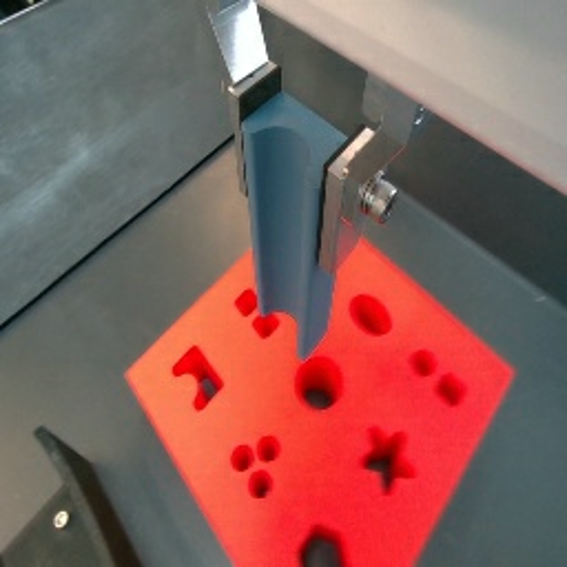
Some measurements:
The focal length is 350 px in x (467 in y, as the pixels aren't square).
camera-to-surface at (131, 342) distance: 36 centimetres
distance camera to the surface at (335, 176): 10 centimetres
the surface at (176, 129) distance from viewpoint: 46 centimetres
